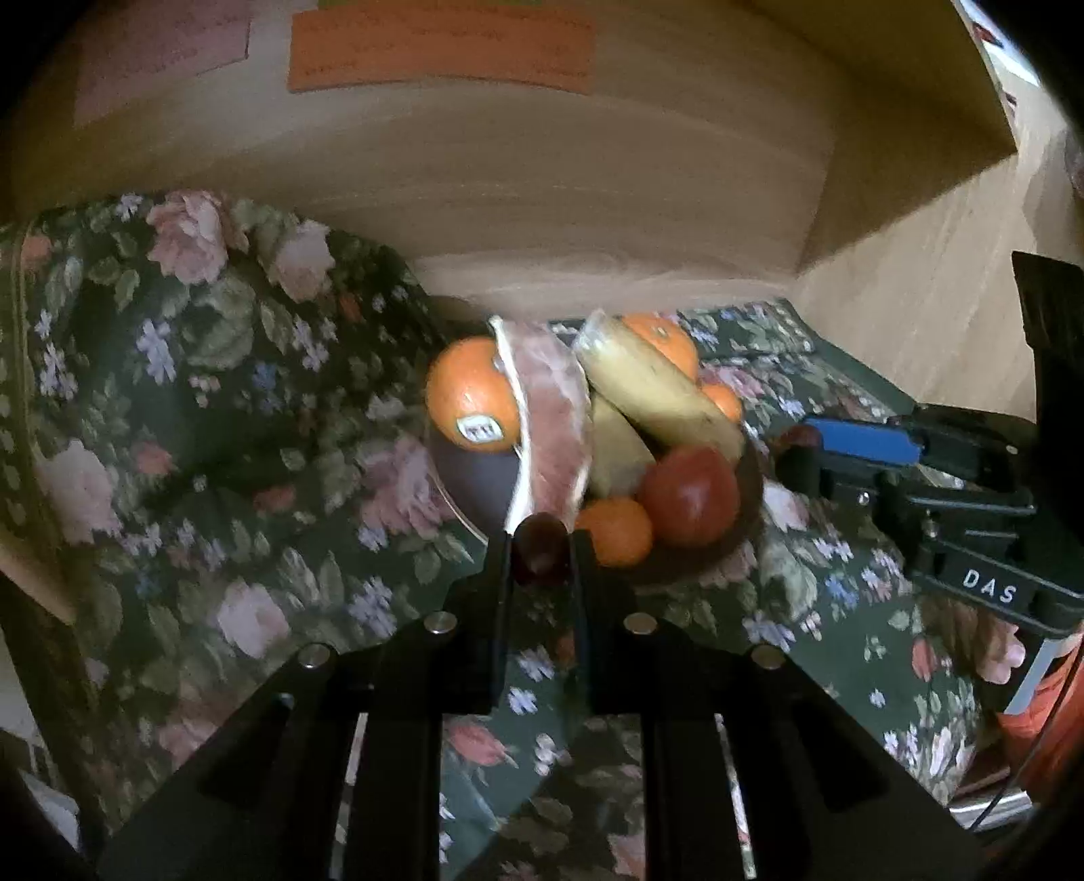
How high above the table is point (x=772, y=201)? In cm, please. 13.8
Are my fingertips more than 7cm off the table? Nope
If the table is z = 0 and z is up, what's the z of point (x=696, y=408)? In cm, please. 5.0
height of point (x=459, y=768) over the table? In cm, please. 0.0
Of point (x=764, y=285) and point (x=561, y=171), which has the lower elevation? point (x=764, y=285)
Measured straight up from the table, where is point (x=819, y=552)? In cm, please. 0.0
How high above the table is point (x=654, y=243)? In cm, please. 7.2
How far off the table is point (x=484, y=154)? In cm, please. 13.9
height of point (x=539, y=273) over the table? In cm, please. 4.4
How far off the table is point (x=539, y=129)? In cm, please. 16.0
